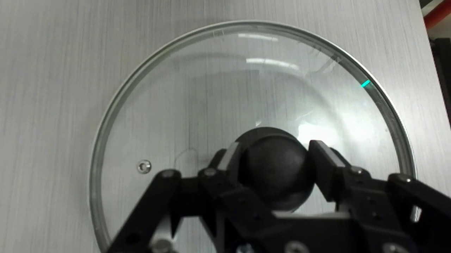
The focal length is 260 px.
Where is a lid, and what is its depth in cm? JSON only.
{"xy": [246, 75], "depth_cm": 24.6}
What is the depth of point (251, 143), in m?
0.160
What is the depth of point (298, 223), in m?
0.086
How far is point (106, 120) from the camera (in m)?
0.204
